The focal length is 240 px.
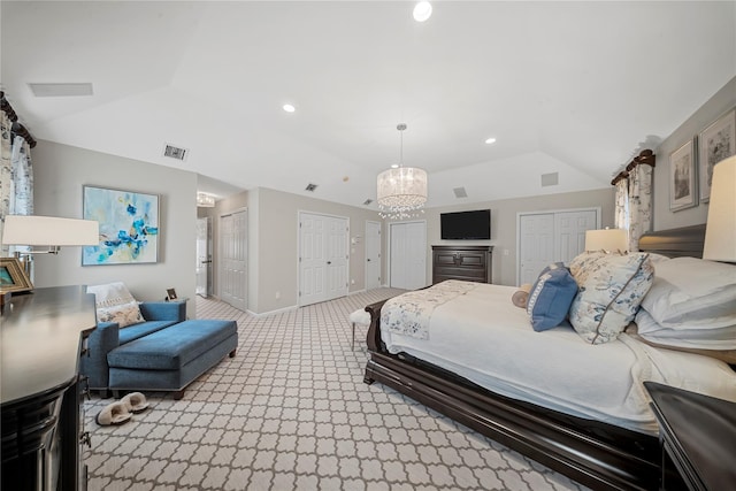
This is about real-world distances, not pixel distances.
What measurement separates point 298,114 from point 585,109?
9.35 ft

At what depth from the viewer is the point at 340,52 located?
71.6 inches

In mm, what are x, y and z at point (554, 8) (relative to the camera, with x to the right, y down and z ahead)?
(1085, -1376, 1407)

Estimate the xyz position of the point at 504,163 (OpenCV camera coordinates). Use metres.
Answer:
(2.39, -1.43, 4.24)

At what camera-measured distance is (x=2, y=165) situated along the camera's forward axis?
1.78 meters

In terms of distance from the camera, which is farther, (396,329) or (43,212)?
(43,212)

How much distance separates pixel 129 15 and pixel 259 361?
2852mm

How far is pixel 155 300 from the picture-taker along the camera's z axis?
10.4 ft

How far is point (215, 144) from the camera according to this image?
10.4 feet

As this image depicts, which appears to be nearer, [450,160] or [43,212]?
[43,212]

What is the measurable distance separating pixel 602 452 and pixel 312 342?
270 cm

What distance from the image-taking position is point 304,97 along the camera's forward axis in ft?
7.94

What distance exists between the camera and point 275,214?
14.3 feet

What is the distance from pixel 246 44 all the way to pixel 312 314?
3.77 meters

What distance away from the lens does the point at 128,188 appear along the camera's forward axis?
296 cm

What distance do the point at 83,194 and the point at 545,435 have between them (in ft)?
15.0

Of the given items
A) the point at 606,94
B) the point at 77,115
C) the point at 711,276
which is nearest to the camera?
the point at 711,276

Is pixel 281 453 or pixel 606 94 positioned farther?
pixel 606 94

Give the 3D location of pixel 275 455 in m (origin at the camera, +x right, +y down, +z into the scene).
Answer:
(-0.55, 1.26, 1.45)

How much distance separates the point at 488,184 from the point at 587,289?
393cm

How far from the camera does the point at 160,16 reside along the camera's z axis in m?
1.51

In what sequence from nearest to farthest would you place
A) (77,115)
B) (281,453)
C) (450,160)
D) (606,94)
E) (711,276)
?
(711,276) < (281,453) < (606,94) < (77,115) < (450,160)

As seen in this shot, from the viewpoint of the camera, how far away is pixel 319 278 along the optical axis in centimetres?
518
